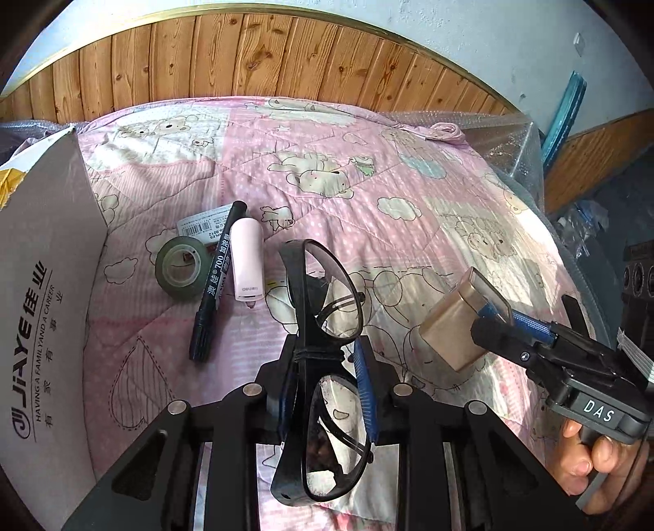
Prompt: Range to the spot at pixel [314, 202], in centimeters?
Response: Approximately 27.2 centimeters.

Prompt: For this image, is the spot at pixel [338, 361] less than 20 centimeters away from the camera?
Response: yes

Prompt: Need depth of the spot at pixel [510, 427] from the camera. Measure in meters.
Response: That's 0.168 meters.

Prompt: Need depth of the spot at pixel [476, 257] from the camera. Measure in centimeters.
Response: Looks like 29.7 centimeters.

